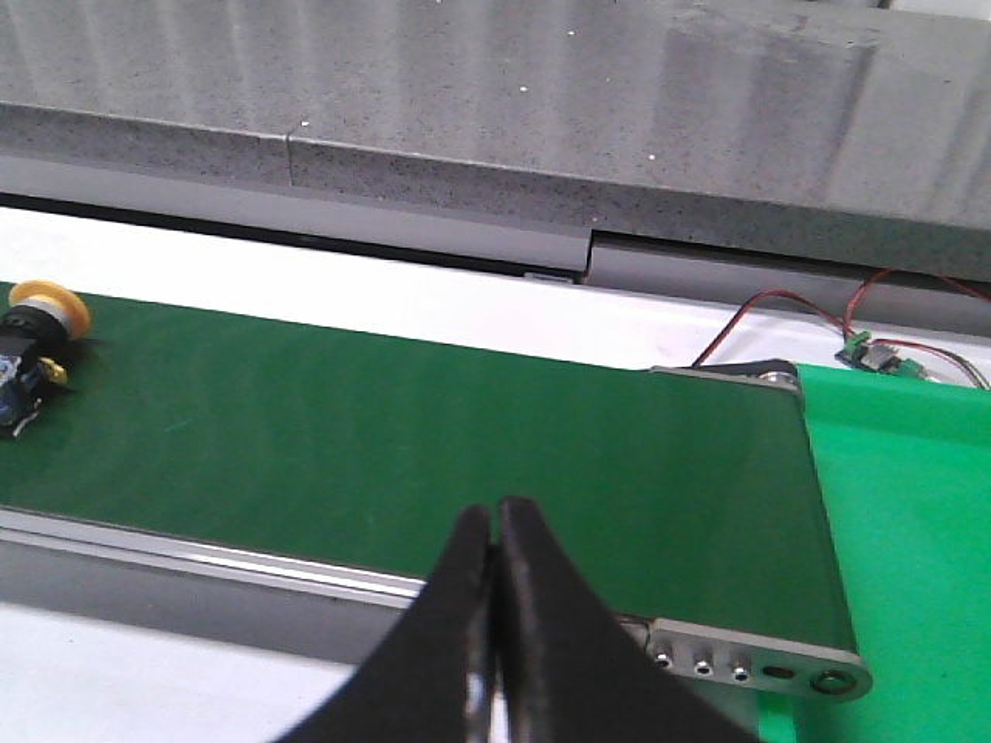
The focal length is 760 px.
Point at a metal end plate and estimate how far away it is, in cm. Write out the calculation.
Location: (757, 664)
Edge pixels: (740, 687), (749, 633)
Size in the image = sqrt((749 - 740)^2 + (687 - 633)^2) = 55 px
Actual size: about 2.1 cm
Distance = focal length * actual size / size in the image = 760 * 2.1 / 55 = 29.0 cm
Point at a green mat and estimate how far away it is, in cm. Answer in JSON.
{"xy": [912, 510], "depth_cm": 42.3}
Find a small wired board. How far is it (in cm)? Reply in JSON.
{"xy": [877, 355], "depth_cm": 52.2}
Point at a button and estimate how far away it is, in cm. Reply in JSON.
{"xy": [53, 302], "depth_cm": 37.8}
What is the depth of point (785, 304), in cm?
57.7
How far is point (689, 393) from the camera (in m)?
0.392
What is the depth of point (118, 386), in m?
0.372
